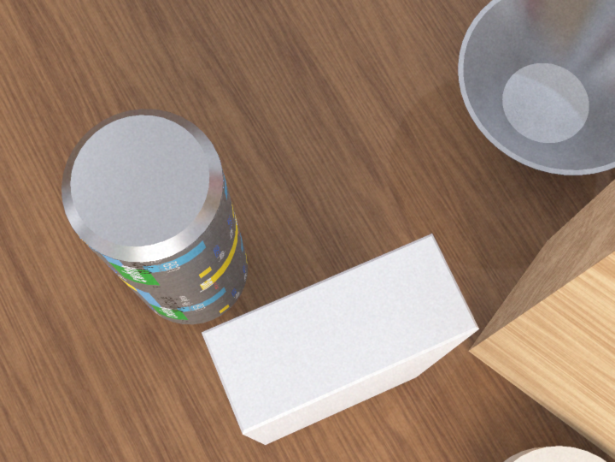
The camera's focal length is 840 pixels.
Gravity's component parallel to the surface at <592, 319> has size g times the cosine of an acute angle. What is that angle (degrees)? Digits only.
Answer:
0
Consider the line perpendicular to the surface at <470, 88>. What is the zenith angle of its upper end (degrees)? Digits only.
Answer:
52
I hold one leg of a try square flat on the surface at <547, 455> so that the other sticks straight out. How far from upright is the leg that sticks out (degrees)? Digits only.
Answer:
0
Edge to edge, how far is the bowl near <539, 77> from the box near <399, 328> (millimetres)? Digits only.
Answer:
85
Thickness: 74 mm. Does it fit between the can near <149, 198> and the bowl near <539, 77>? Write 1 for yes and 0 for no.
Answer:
1
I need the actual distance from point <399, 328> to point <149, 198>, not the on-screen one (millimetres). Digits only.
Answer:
90
